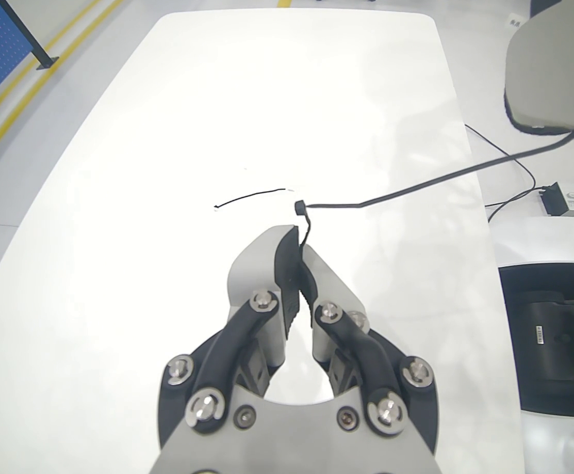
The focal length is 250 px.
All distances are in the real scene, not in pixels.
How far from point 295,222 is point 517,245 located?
1.854 feet

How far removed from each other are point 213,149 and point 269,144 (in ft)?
0.258

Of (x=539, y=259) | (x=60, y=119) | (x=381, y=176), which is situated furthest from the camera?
(x=60, y=119)

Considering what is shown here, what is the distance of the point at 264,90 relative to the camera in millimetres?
396

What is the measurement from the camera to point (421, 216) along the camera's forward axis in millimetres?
278

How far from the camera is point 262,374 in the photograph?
90 millimetres

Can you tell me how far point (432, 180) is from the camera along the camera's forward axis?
298 mm

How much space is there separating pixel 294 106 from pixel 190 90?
0.597 feet

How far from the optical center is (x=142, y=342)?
0.798 ft

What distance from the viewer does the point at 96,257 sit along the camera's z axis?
0.289m

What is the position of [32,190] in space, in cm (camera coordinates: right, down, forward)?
(-124.4, -22.9, 117.1)

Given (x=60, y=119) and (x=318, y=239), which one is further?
(x=60, y=119)

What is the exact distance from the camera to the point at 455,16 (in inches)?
63.14

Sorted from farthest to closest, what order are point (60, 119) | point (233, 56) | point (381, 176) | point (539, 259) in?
point (60, 119) > point (539, 259) > point (233, 56) > point (381, 176)

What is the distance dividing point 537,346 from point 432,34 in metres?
0.685

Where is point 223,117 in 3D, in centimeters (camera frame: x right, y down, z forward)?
(-9.6, -18.0, 37.6)

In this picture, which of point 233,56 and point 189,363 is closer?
point 189,363

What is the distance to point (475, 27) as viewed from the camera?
1539 mm

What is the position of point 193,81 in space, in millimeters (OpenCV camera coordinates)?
(-159, -264, 422)

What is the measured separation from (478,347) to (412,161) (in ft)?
0.735

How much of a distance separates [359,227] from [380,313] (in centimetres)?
9.6

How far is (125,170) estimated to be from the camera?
0.346m

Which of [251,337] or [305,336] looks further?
[305,336]
